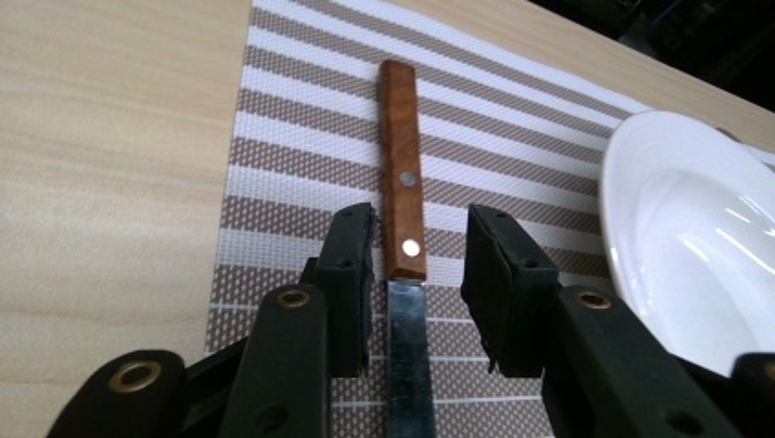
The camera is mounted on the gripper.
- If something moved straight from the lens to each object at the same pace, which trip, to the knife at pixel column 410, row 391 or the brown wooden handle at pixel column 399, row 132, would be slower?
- the brown wooden handle
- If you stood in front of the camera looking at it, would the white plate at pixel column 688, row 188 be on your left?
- yes
